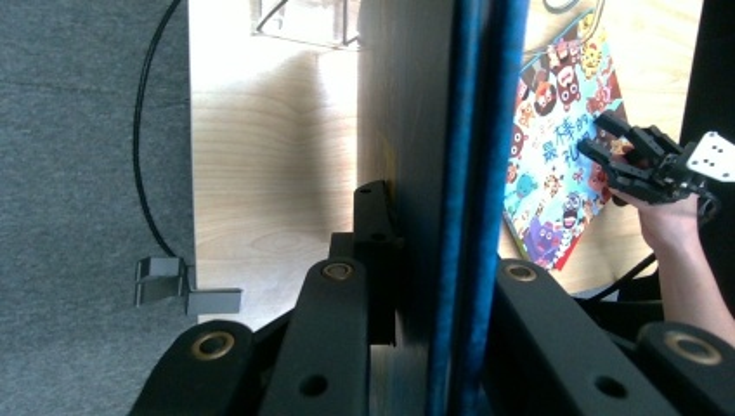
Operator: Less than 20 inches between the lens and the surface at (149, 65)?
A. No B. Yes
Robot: A.
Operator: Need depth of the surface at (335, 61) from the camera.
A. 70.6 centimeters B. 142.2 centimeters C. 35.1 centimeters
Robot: C.
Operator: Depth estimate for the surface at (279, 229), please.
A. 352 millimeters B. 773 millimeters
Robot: A.
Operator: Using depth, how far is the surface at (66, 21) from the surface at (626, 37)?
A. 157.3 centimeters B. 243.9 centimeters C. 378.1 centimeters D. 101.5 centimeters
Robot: D.
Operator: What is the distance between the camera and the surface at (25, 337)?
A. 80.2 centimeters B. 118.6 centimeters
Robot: A.
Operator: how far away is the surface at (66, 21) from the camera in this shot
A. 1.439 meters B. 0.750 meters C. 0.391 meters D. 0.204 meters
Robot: B.
